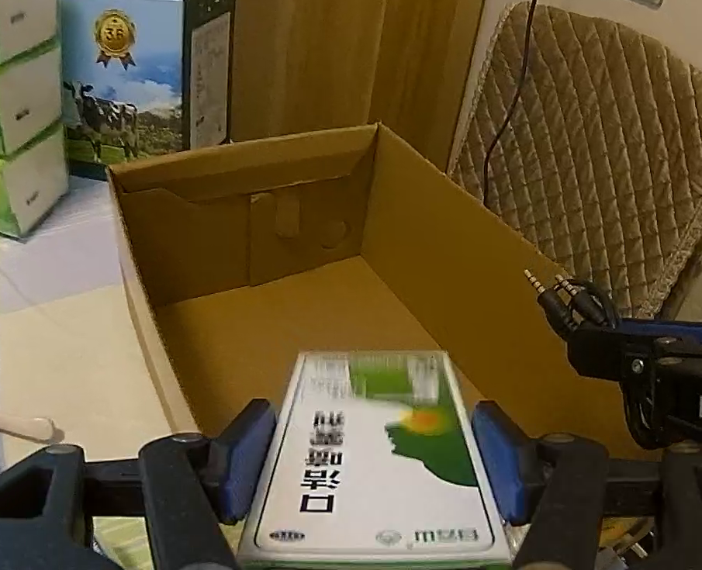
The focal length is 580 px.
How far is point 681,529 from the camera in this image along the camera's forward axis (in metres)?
0.064

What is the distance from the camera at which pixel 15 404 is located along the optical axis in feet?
1.141

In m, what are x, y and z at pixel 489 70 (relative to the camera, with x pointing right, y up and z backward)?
(0.204, 0.317, -0.800)

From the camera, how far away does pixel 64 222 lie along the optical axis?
507mm

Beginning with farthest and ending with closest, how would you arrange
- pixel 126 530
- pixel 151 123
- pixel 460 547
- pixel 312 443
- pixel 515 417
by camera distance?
1. pixel 151 123
2. pixel 515 417
3. pixel 126 530
4. pixel 312 443
5. pixel 460 547

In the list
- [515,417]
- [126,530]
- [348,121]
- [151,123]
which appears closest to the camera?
[126,530]

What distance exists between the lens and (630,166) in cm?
65.5

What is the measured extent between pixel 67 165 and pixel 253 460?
51.3 cm

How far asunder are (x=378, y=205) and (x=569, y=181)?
39.3 centimetres

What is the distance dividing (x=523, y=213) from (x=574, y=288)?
619 millimetres

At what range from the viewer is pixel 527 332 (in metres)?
0.346

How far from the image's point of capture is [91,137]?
53.6cm

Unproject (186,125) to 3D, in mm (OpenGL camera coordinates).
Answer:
(-158, 152, -525)

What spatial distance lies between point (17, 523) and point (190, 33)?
49.2 cm

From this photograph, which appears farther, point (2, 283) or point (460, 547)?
point (2, 283)

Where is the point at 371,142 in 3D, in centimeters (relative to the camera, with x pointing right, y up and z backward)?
(1.5, 11.0, -43.7)

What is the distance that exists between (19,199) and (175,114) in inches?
6.55

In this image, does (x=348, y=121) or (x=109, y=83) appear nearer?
(x=109, y=83)

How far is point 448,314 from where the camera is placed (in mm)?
419

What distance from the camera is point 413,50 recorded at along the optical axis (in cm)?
83.7

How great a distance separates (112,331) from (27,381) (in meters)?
0.078

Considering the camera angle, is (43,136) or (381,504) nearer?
(381,504)

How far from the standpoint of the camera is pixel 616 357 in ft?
0.623
